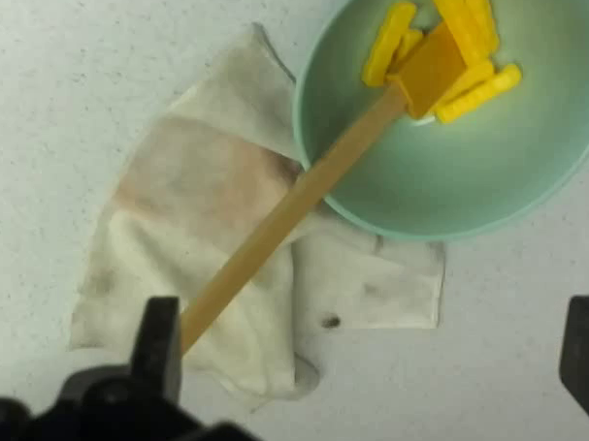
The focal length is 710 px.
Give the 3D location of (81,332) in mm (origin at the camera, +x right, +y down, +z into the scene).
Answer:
(-163, 86, 528)

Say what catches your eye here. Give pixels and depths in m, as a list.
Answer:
- cloth (199,180): 0.487 m
- bowl (479,174): 0.466 m
- spoon (286,220): 0.378 m

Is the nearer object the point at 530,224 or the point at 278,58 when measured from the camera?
the point at 278,58

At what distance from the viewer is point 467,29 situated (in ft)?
1.412

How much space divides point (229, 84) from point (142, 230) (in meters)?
0.127

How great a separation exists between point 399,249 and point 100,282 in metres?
0.218

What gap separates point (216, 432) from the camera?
0.318 feet

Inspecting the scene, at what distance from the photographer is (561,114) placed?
43.9 cm

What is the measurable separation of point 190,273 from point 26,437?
41.0 centimetres

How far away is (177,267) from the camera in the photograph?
50.9 centimetres

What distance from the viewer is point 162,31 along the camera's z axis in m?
0.434

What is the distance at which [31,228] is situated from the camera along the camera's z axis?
1.607ft

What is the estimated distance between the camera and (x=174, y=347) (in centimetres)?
13.6

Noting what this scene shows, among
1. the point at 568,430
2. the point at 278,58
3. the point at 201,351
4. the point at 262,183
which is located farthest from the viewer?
the point at 568,430

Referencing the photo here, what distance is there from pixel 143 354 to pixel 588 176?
46.2 centimetres

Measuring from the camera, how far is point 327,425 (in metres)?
0.616

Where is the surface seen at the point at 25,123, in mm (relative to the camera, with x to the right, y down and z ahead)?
(-176, -63, 451)

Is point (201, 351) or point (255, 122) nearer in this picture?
point (255, 122)
